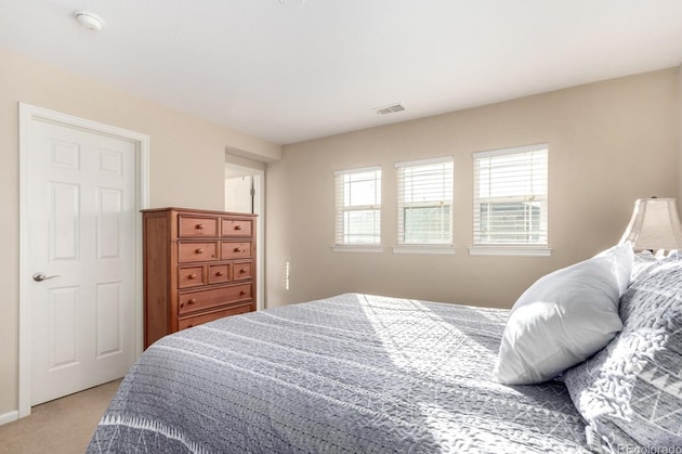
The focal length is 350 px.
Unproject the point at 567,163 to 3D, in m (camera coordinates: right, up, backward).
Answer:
(2.07, 0.58, -3.19)

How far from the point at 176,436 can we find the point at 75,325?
2389mm

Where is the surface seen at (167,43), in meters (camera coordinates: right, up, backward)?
(-1.21, 1.27, -2.44)

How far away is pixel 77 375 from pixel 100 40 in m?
2.63

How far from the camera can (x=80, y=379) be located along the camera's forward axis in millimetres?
2945

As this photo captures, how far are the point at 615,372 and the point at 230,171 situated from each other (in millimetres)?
4936

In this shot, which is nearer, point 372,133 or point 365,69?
point 365,69

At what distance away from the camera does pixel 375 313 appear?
6.74 ft

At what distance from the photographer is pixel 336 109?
3.73m

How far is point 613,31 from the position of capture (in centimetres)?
233

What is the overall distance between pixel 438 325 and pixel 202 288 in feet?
7.57

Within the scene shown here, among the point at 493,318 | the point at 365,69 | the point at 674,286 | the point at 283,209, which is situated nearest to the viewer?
the point at 674,286

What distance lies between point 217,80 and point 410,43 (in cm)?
166

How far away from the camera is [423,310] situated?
211cm

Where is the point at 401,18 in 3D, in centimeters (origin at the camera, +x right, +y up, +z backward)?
(37, 130, -219)

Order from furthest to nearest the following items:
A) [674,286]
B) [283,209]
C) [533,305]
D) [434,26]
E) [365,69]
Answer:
[283,209]
[365,69]
[434,26]
[533,305]
[674,286]

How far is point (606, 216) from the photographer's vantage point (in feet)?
9.97

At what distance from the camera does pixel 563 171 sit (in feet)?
10.6

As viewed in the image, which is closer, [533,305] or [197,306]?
[533,305]

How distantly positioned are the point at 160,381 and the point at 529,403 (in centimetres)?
127

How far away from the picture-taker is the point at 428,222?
3.99 meters

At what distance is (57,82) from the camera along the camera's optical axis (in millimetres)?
2797

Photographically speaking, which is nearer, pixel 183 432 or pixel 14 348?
pixel 183 432
